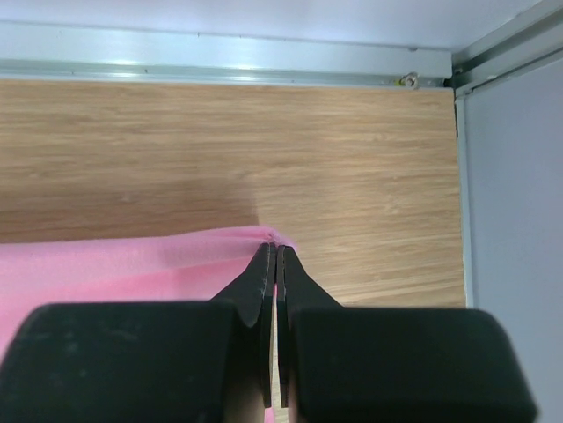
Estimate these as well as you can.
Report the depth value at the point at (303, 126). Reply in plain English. The estimated depth of the point at (303, 126) from the camera is 227 mm.
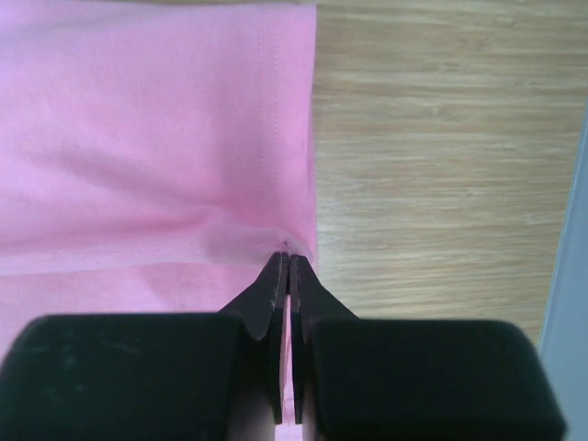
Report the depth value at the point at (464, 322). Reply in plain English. The estimated depth of the point at (464, 322) from the camera is 35 mm.
